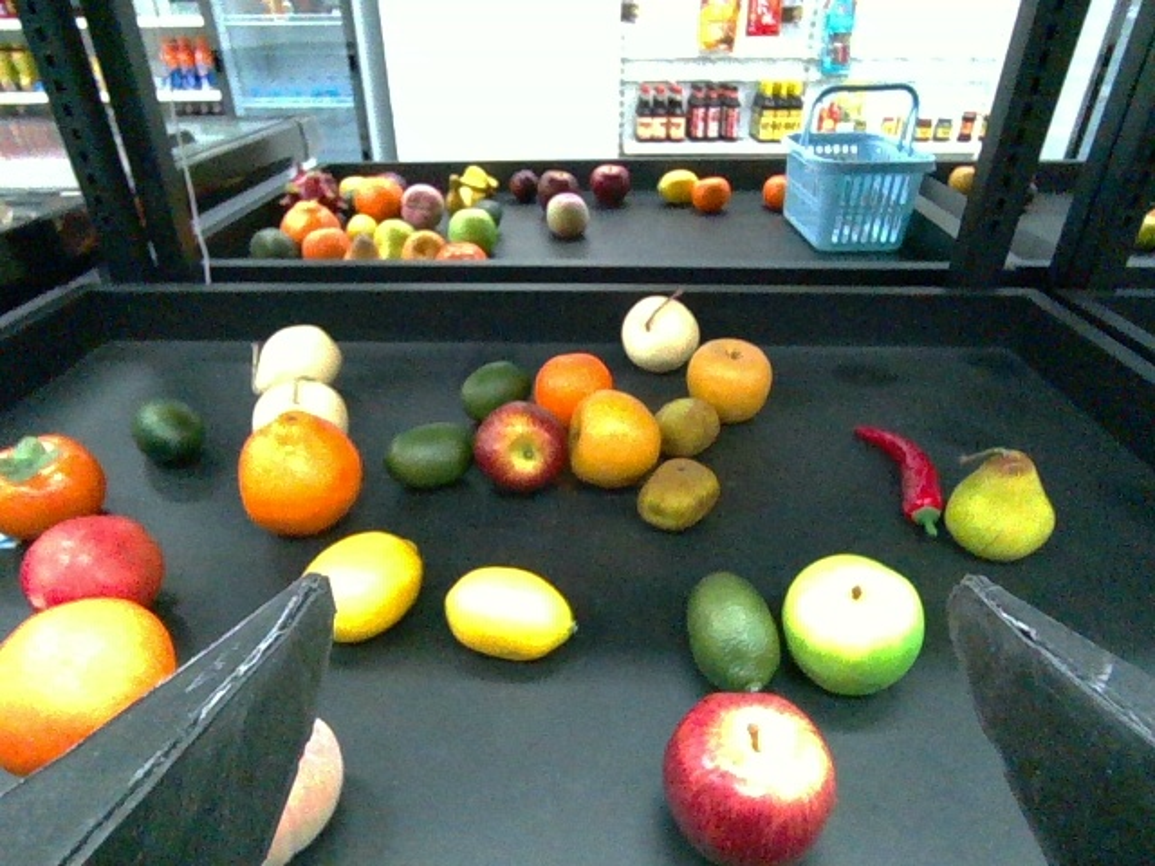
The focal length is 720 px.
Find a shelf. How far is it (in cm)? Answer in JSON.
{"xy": [813, 477], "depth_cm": 68.6}
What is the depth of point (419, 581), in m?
0.521
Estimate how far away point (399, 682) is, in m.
0.470
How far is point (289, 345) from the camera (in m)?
0.781
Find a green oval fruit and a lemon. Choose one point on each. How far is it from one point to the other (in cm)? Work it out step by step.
Green oval fruit: at (731, 628), depth ≈ 45.2 cm
Lemon: at (509, 612), depth ≈ 47.0 cm
Difference in the image plane ≈ 14.1 cm
Depth difference = 47.0 - 45.2 = 1.8 cm
Distance = sqrt(difference in the image plane^2 + depth difference^2) = sqrt(14.1^2 + 1.8^2) = 14.2 cm
